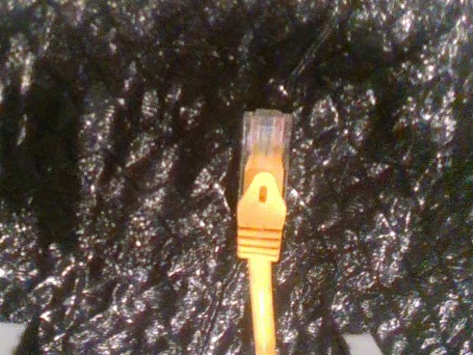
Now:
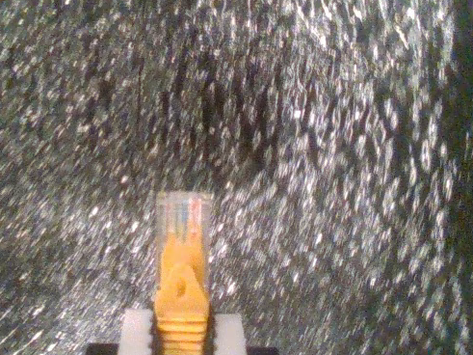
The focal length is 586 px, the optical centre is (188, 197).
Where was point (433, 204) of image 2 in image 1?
out of view
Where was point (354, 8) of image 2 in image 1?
out of view
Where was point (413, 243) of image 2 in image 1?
out of view
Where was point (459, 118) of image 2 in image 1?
out of view
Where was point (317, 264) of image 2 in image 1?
out of view
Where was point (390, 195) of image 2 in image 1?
out of view
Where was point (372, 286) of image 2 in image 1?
out of view
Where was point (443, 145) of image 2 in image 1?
out of view
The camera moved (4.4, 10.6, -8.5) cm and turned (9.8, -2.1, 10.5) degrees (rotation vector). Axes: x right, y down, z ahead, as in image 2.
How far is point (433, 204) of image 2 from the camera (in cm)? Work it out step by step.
Same point in image 1: out of view, so can't triangulate
Depth ~ 27.8 cm
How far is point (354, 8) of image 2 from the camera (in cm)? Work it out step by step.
Same point in image 1: out of view, so can't triangulate
Depth ~ 24.6 cm
